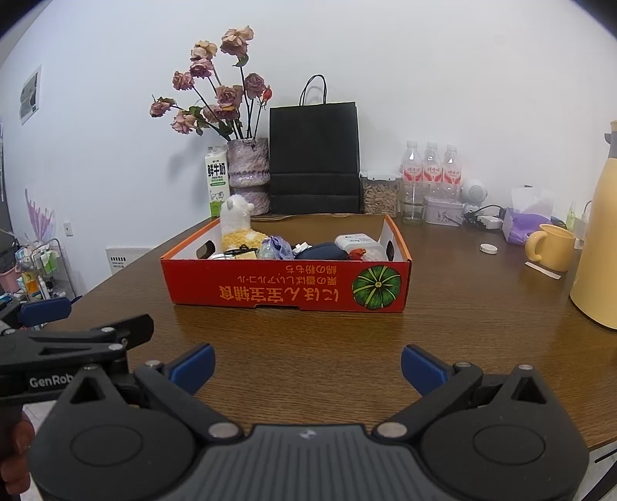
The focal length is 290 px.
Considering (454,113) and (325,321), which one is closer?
(325,321)

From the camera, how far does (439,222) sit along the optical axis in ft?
2.350

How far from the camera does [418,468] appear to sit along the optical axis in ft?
0.139

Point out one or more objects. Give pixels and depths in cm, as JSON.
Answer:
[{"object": "white cap", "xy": [489, 249], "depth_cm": 52.2}, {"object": "red cardboard box", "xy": [285, 288], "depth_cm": 35.1}, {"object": "tissue box", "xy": [526, 226], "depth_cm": 55.4}, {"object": "dark blue pouch", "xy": [324, 251], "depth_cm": 39.8}, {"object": "white packet", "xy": [357, 241], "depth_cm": 46.2}]

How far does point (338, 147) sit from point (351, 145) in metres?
0.037

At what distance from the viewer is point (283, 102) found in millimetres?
785

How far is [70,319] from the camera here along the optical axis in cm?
35.6

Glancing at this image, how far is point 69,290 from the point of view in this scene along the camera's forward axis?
4.693 ft

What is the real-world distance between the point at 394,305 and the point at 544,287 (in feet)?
1.031

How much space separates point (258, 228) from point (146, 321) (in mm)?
418

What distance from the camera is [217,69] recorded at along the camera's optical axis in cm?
76.4

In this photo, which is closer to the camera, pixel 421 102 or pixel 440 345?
pixel 440 345

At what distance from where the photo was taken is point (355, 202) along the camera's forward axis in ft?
2.515

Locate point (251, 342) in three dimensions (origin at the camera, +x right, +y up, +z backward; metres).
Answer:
(-0.065, -0.072, -0.312)

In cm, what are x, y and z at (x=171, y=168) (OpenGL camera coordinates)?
(-53.5, 42.7, -96.5)

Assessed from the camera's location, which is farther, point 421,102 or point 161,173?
point 161,173

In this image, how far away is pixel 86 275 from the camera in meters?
1.364
